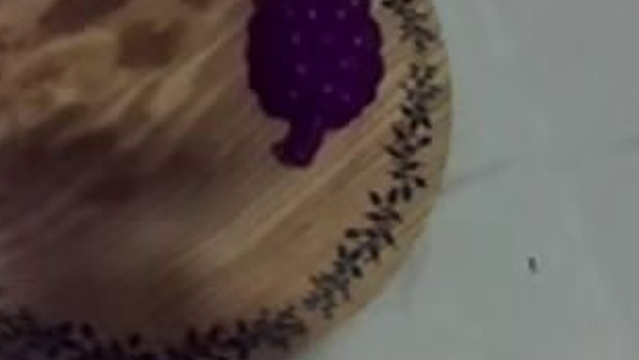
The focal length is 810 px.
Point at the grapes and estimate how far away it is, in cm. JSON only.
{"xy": [315, 34], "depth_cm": 36.3}
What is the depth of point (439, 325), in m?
0.417
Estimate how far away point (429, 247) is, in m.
0.421
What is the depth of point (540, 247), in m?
0.450
